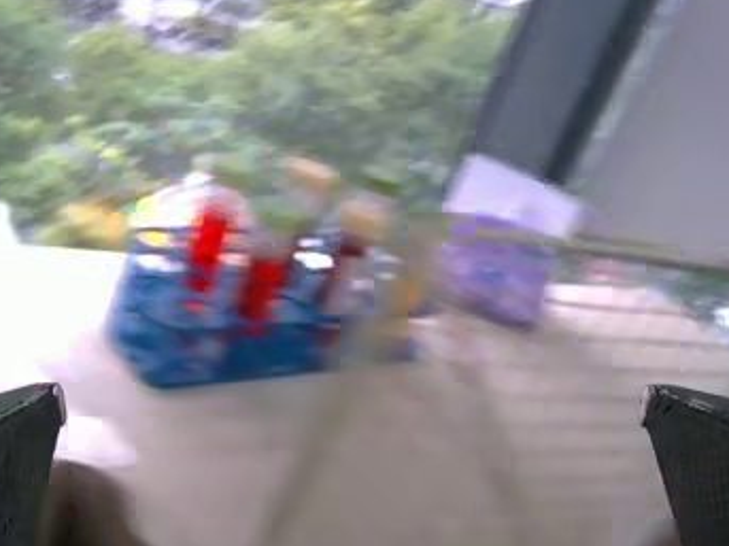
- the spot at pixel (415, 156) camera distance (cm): 109.1
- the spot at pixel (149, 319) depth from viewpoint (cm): 50.9
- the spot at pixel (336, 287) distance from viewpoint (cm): 57.7
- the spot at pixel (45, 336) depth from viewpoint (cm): 48.7
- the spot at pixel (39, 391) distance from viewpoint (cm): 9.3
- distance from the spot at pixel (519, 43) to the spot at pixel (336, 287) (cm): 61.7
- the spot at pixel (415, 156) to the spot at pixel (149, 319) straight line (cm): 63.8
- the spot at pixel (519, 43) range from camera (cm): 108.0
